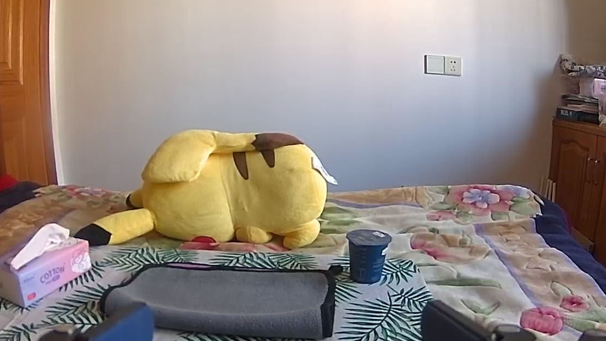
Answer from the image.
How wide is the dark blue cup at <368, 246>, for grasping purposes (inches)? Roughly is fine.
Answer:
2 inches
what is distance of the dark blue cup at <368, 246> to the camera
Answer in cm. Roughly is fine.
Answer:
58 centimetres
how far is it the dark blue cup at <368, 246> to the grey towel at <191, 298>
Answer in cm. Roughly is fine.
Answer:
26 centimetres
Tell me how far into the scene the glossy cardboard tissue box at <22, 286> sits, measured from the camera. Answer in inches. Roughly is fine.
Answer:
19 inches
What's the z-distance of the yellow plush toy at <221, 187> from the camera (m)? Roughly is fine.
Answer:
0.80 metres
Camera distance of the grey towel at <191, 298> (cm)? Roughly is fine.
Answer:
53 centimetres
